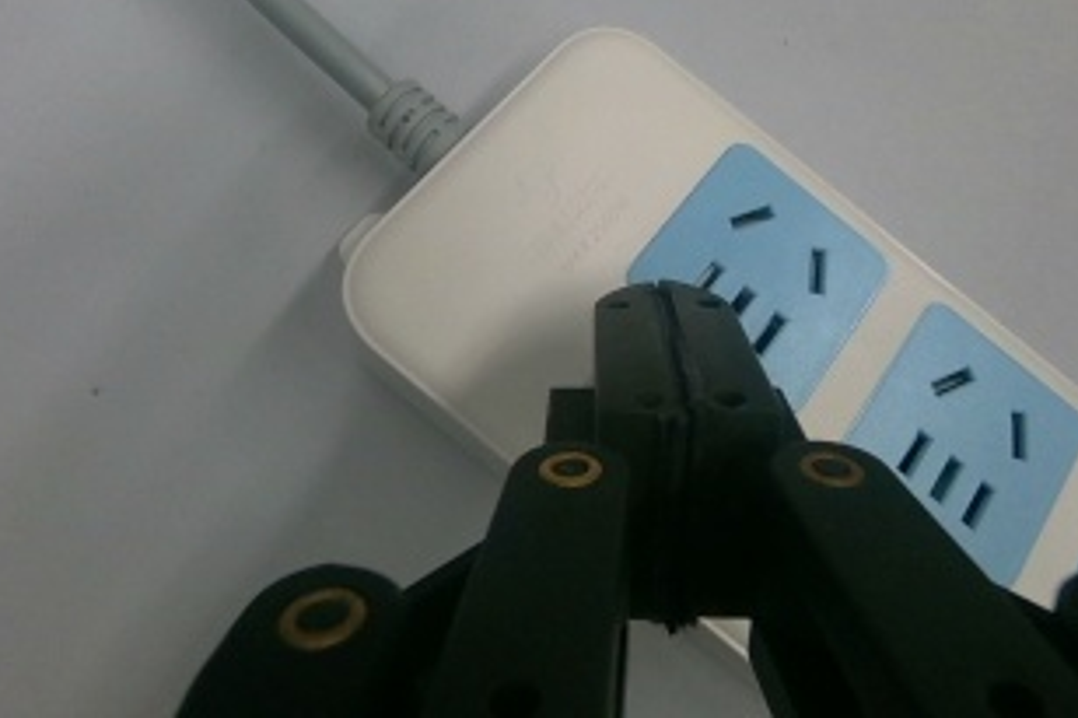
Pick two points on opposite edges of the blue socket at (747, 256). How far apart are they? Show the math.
Real span ≈ 3.4 cm
Endpoints: (681, 206), (850, 335)
Apparent span = sqrt((850 - 681)^2 + (335 - 206)^2) = 213 px
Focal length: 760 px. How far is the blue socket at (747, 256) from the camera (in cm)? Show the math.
Depth = focal length * real span / apparent span = 760 * 3.4 / 213 = 12.1 cm
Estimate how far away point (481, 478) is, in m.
0.132
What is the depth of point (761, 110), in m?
0.164
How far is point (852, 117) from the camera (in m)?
0.168
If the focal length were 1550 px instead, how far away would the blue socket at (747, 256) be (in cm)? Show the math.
Depth = focal length * real span / apparent span = 1550 * 3.4 / 213 = 24.7 cm
